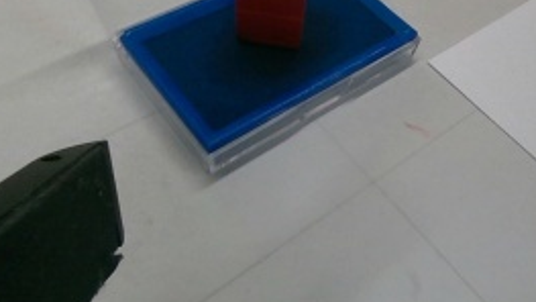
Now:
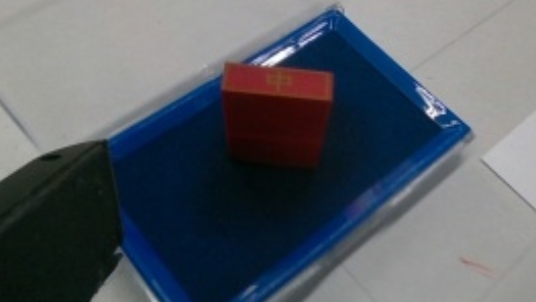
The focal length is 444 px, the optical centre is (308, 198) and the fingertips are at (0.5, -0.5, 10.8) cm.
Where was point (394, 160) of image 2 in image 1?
[358, 48]
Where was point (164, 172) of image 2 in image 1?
[189, 44]
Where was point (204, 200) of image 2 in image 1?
[217, 62]
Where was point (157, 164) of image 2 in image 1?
[185, 39]
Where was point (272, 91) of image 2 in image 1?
out of view
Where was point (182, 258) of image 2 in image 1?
[199, 94]
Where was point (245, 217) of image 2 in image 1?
[246, 74]
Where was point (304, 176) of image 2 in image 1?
[290, 53]
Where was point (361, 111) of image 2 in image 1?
[336, 17]
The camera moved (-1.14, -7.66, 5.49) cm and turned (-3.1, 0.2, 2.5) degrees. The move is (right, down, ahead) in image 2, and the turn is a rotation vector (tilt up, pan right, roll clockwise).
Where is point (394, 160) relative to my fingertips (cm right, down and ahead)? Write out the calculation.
Match in image 1: (358, 48)
Lens distortion: small
Without the rotation = (358, 48) rotated by (3.1, -0.2, -2.5) degrees = (350, 19)
Parallax in y = 19 - 160 = -141 px
Pixels from centre = 19 - 198 = -179 px
Depth = (focal length * move down - pixels from centre * move ahead) / parallax = (444 * (-7.66) - (-179) * 5.49) / (-141) = (-3401.04 - (-982.71)) / (-141) = -2418.33 / (-141) = 17.2 cm
Right of the camera = (x - centre x) * depth / focal length = (394 - 308) * 17.2 / 444 = 3.3 cm
Down from the camera = (y - centre y) * depth / focal length = (160 - 198) * 17.2 / 444 = -1.5 cm
From the fingertips = (right, down, depth) - fingertips = (3.3, -1.5, 17.2) - (0.5, -0.5, 10.8) = (2.8, -1.0, 6.4) cm
Would the fingertips close on that exact spot? no
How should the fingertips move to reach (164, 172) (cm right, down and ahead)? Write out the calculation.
Match in image 1: (189, 44)
Lens distortion: small
Without the rotation = (189, 44) rotated by (3.1, -0.2, -2.5) degrees = (178, 22)
Parallax in y = 22 - 172 = -150 px
Pixels from centre = 22 - 198 = -176 px
Depth = (focal length * move down - pixels from centre * move ahead) / parallax = (444 * (-7.66) - (-176) * 5.49) / (-150) = (-3401.04 - (-966.24)) / (-150) = -2434.8 / (-150) = 16.2 cm
Right of the camera = (x - centre x) * depth / focal length = (164 - 308) * 16.2 / 444 = -5.3 cm
Down from the camera = (y - centre y) * depth / focal length = (172 - 198) * 16.2 / 444 = -0.9 cm
From the fingertips = (right, down, depth) - fingertips = (-5.3, -0.9, 16.2) - (0.5, -0.5, 10.8) = (-5.8, -0.4, 5.4) cm
Would the fingertips close on that exact spot? no
